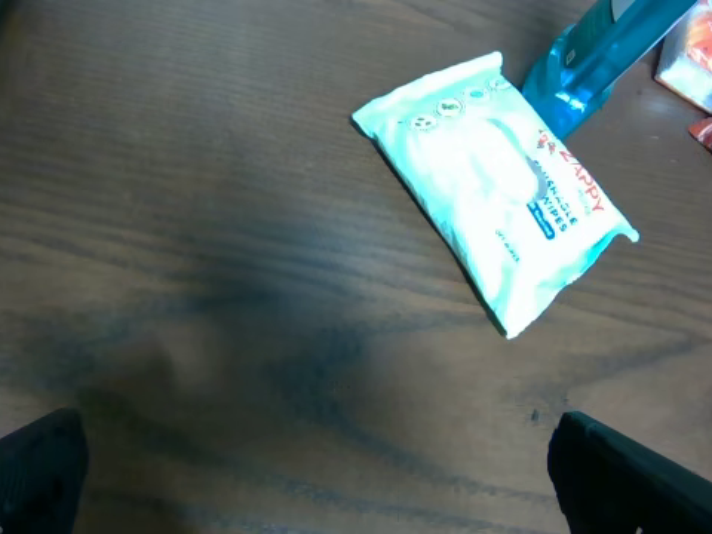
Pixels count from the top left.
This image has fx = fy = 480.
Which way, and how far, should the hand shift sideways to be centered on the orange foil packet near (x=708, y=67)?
right: 245 mm
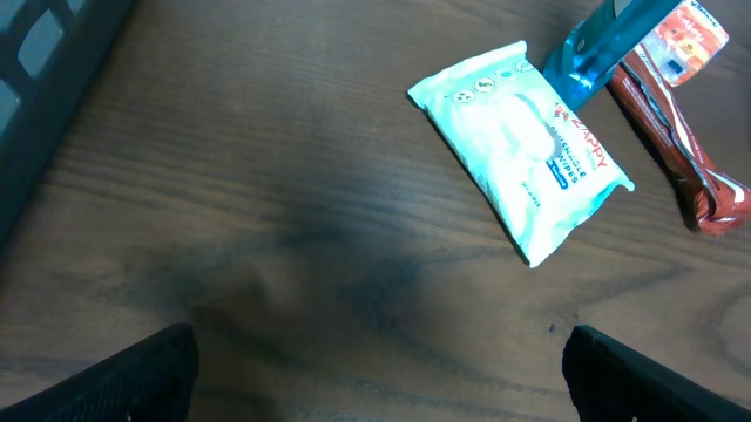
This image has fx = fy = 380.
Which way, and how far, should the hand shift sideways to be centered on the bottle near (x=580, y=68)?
right: 132 mm
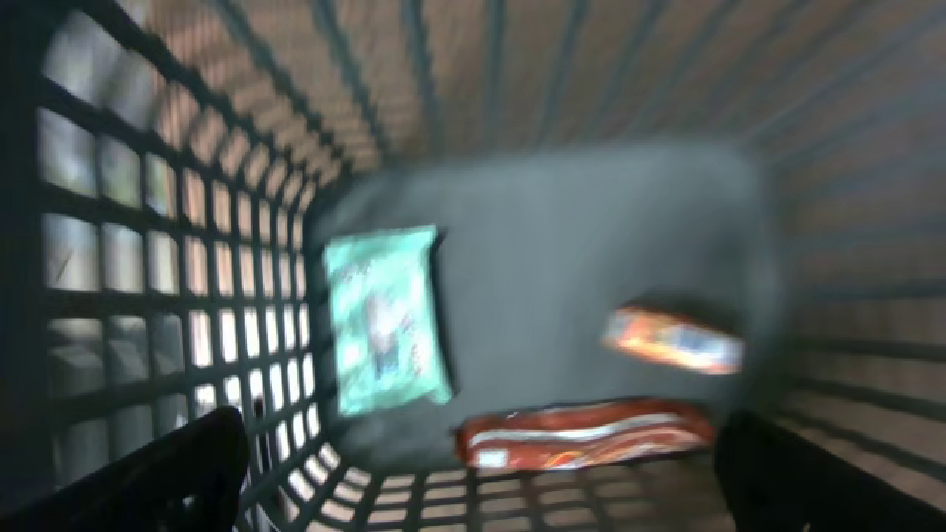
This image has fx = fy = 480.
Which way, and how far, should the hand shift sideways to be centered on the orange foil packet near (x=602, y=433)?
right: 89 mm
